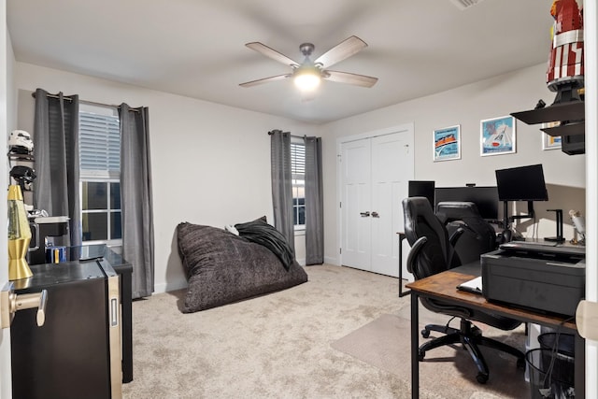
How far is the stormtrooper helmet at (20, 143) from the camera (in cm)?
233.0
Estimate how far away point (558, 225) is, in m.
2.875
